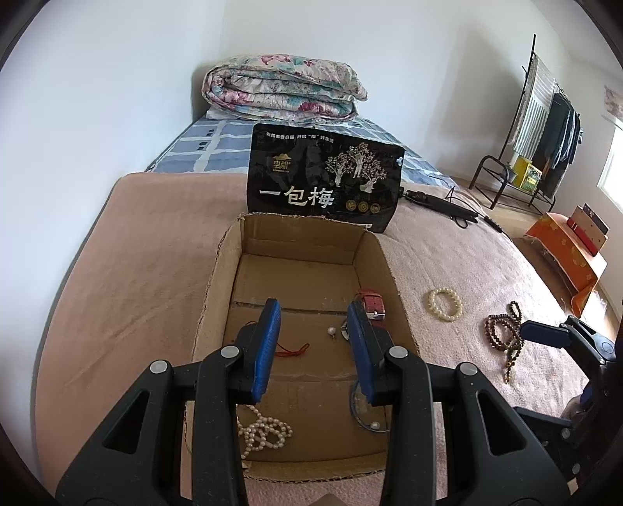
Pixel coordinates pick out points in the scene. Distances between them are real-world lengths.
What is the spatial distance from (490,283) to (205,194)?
549 millimetres

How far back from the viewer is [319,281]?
0.293 metres

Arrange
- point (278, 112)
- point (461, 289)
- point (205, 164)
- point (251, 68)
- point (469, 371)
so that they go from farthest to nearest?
point (278, 112)
point (251, 68)
point (205, 164)
point (461, 289)
point (469, 371)

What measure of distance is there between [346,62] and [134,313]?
64.10 inches

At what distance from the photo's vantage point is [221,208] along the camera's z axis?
37.8 centimetres

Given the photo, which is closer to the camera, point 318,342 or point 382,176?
point 318,342

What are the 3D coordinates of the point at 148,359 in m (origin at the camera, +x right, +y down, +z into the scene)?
(-0.161, 0.112, 0.175)

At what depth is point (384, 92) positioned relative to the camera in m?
1.363

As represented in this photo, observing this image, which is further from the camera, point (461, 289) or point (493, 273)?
point (493, 273)

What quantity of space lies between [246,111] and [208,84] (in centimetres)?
21.6

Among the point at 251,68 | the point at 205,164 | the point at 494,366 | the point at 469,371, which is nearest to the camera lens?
the point at 469,371

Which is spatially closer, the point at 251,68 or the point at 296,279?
the point at 296,279

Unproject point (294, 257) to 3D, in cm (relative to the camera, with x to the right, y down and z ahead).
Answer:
(-2.3, 1.6, 31.3)

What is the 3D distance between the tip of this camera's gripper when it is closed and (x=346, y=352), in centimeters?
12.6

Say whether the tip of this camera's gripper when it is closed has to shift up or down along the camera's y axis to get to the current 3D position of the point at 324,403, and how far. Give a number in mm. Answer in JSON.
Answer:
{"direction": "down", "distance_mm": 107}

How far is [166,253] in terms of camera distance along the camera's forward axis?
282mm

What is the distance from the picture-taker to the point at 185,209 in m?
0.359

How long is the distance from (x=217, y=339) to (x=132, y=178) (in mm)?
400

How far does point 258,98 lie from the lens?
867 millimetres

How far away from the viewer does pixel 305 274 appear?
0.977 ft

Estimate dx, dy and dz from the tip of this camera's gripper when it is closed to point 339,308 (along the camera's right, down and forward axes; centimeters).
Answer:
(3.1, 3.7, 13.7)

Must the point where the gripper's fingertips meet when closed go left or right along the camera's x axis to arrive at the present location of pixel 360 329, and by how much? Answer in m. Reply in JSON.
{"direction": "right", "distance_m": 0.020}

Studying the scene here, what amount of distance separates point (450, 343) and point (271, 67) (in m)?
1.051

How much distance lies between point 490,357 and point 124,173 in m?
0.745

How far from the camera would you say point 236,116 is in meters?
0.895

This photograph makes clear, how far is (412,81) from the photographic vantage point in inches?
51.83

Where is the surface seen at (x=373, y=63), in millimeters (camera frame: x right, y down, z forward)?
(403, -1194, 1204)
